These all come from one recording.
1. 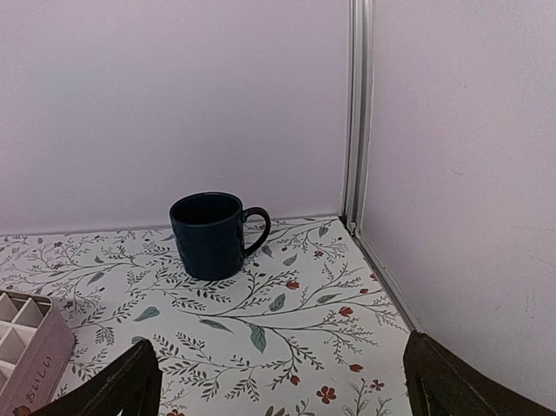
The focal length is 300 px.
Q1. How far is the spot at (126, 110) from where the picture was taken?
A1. 0.42 m

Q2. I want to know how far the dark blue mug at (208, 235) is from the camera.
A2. 0.32 m

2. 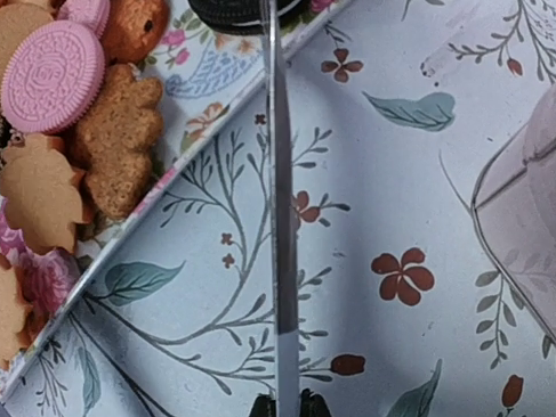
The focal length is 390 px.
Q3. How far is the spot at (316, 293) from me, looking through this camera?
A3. 0.11 m

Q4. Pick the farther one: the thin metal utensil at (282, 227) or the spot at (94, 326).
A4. the spot at (94, 326)

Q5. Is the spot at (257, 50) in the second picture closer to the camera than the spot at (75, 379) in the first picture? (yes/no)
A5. yes

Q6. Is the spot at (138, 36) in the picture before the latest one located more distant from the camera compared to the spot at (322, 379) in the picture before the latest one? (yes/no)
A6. yes

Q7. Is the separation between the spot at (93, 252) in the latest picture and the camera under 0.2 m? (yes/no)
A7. yes

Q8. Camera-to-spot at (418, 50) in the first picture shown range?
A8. 0.29 m

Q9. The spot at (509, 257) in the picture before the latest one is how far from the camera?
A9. 0.19 m

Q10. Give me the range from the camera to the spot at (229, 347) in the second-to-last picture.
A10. 0.26 m

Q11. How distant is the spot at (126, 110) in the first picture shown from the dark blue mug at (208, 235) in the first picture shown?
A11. 0.27 m

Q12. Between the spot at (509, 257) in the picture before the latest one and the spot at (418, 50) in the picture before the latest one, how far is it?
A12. 0.25 m

